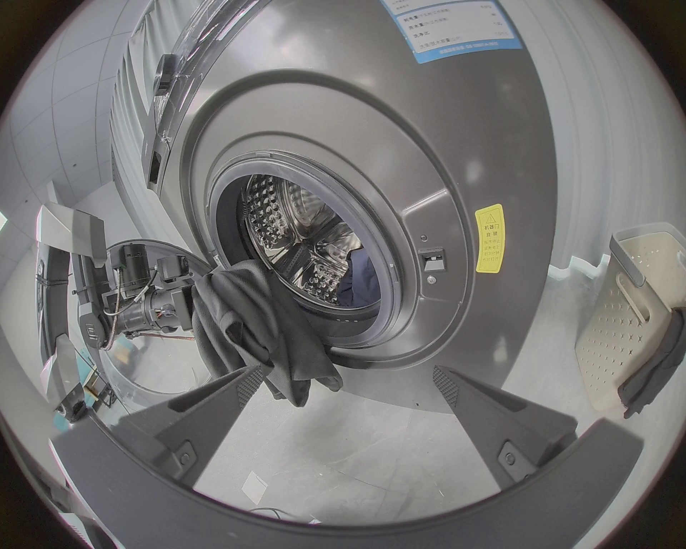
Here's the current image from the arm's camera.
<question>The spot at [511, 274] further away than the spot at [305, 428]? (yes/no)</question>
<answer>No.</answer>
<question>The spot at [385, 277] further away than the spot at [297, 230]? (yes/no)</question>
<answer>No.</answer>
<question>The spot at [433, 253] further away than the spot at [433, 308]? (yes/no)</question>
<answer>No.</answer>
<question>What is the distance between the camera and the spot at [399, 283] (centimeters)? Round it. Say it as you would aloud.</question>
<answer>Eighteen centimetres.</answer>
